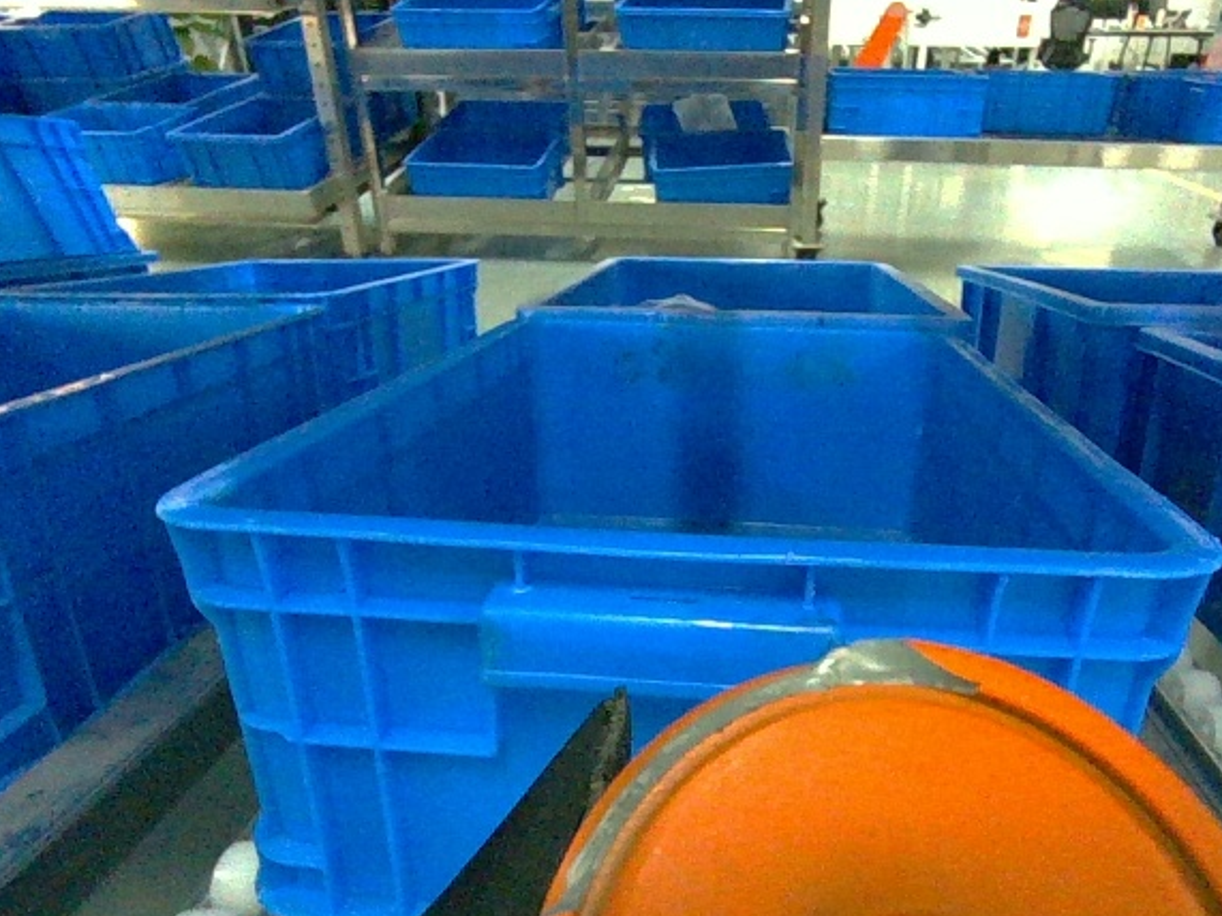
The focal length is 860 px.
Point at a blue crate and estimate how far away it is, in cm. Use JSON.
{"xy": [655, 506], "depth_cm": 67.3}
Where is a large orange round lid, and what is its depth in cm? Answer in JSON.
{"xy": [850, 912], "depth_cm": 7.5}
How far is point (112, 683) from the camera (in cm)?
43.4
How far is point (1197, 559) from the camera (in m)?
0.238
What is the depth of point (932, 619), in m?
0.248
